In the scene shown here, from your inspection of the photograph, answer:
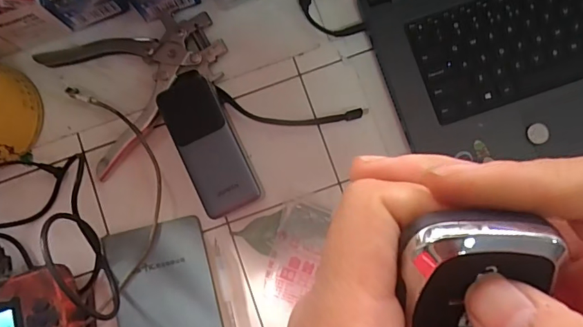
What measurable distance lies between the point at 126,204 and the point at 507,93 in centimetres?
38.6

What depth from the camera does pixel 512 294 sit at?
0.101 metres

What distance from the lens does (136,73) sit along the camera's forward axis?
1.518ft

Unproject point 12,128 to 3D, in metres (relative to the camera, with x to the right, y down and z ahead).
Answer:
(-0.267, -0.033, 0.435)

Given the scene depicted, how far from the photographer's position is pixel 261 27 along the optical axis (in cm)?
46.3

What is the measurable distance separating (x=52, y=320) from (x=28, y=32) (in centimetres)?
28.0

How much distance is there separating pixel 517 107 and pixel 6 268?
1.701 feet

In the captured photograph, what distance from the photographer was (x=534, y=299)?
9.9 cm

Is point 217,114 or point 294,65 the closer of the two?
point 217,114

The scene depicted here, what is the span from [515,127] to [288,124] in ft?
0.713

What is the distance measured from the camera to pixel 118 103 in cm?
46.5

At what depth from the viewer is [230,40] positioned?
1.507 ft

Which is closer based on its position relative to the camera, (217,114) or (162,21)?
(217,114)

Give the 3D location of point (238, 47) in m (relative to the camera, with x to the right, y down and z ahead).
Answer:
(-0.054, -0.118, 0.460)

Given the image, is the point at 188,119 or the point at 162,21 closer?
the point at 188,119

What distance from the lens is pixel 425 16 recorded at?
17.40 inches

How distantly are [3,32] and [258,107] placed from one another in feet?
0.846

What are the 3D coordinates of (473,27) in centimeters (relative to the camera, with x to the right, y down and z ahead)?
(17.6, -13.1, 43.8)

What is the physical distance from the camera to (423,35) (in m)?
0.441

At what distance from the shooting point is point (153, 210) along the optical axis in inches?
17.84

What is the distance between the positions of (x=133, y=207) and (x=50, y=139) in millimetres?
117
